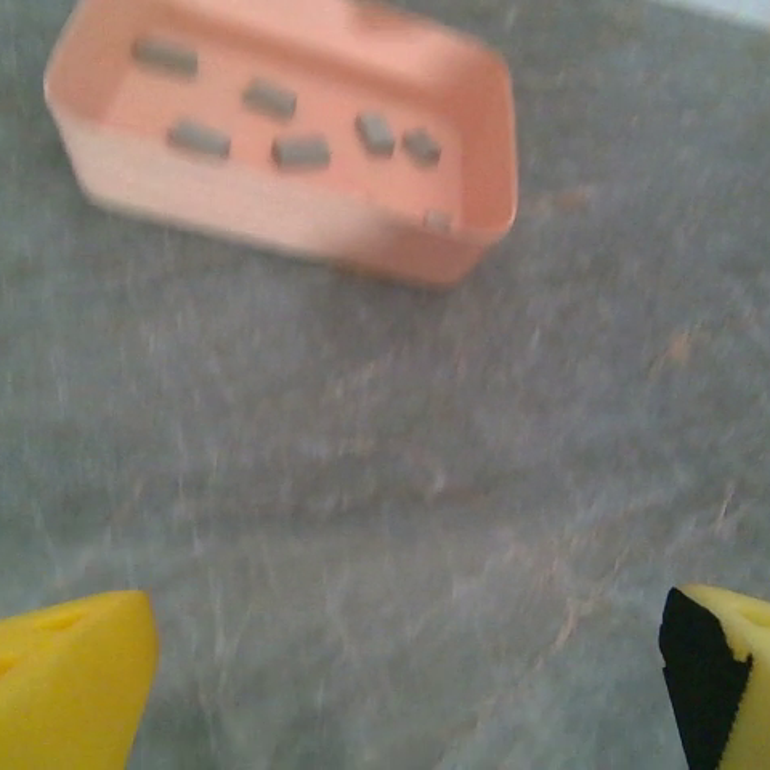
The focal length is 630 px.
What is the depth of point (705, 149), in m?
0.416
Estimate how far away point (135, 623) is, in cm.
9.0
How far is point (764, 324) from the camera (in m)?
0.347
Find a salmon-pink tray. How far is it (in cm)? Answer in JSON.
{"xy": [339, 132], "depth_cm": 31.1}
